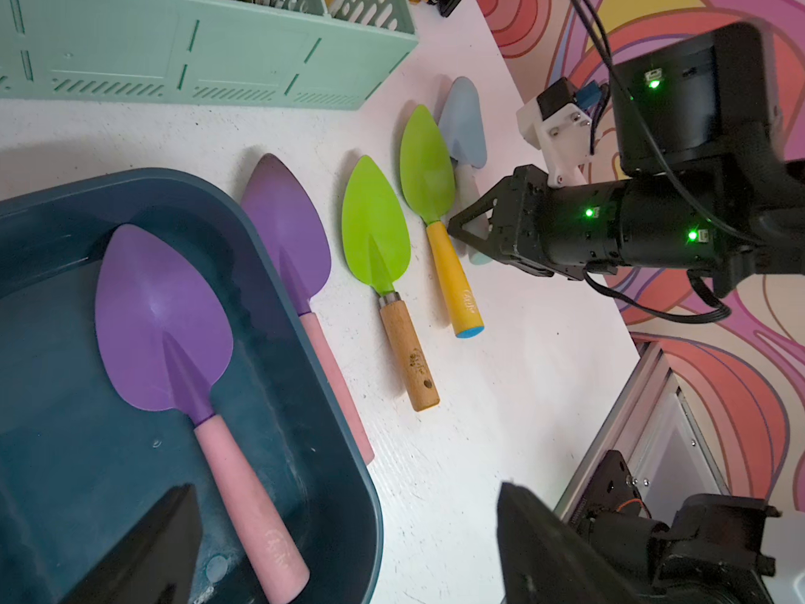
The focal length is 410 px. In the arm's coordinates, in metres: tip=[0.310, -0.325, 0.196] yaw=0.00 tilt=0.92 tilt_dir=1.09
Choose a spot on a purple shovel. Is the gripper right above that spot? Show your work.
Purple shovel: at (163, 327)
Where the gripper would land: (186, 456)
Gap right in the image ≈ -0.023 m
Gap up in the image ≈ 0.068 m
Image right, in the arm's axes = (cos(yaw), sin(yaw)) = (cos(0.00), sin(0.00)) = (1.000, 0.000)
Image up, in the arm's axes = (-sin(yaw), cos(yaw)) = (0.000, 1.000)
Move = gap right × image right + gap up × image up = -0.023 × (1.000, 0.000) + 0.068 × (0.000, 1.000) = (-0.023, 0.068) m
Goal = tip + move = (0.310, -0.325) + (-0.023, 0.068) = (0.287, -0.257) m
Distance to move = √((-0.023)² + 0.068²) = 0.072 m
Lined up (within 0.02 m)? 0.072 ≥ 0.02, so no
